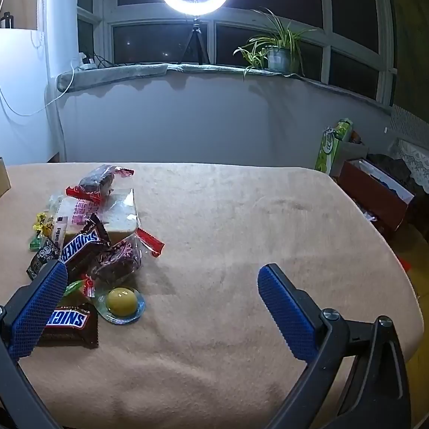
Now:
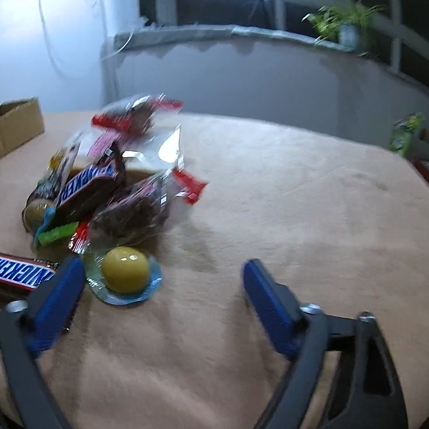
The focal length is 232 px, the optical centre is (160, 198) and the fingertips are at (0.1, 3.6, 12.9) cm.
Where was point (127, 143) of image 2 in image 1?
[99, 208]
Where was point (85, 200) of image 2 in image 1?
[82, 259]
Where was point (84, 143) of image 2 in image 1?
[66, 211]
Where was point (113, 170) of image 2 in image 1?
[97, 236]
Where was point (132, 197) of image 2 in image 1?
[118, 256]
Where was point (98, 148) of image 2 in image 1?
[79, 216]
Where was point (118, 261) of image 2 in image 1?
[117, 297]
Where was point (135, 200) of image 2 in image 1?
[120, 259]
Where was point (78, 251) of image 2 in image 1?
[89, 296]
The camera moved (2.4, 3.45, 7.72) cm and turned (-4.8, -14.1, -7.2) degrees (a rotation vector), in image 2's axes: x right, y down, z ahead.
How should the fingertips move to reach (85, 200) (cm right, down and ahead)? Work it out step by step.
Same point in image 1: (82, 259)
Lens distortion: too large to triangulate
Depth ~ 15.3 cm
Right of the camera ~ -5.1 cm
Down from the camera ~ 0.1 cm
From the fingertips = (right, down, depth) - fingertips = (-5.1, 0.1, 15.3) - (0.1, 3.6, 12.9) = (-5.2, -3.5, 2.4) cm
Between the fingers? no
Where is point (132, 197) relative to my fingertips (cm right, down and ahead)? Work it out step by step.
Same point in image 1: (118, 256)
Lens distortion: small
With the camera's turn undone = (118, 256) rotated by (4.8, 14.1, 7.2) degrees = (170, 233)
Shift in x = 170 - 132 = 38 px
Pixels from centre = 170 - 160 = 10 px
Depth = (focal length * move right - pixels from centre * move ahead) / shift = (232 * 2.4 - 10 * 7.72) / 38 = (556.8 - 77.2) / 38 = 479.6 / 38 = 12.6 cm
Right of the camera = (x - centre x) * depth / focal length = (132 - 160) * 12.6 / 232 = -1.5 cm
Down from the camera = (y - centre y) * depth / focal length = (197 - 198) * 12.6 / 232 = -0.1 cm
From the fingertips = (right, down, depth) - fingertips = (-1.5, -0.1, 12.6) - (0.1, 3.6, 12.9) = (-1.6, -3.7, -0.3) cm
Between the fingers? no
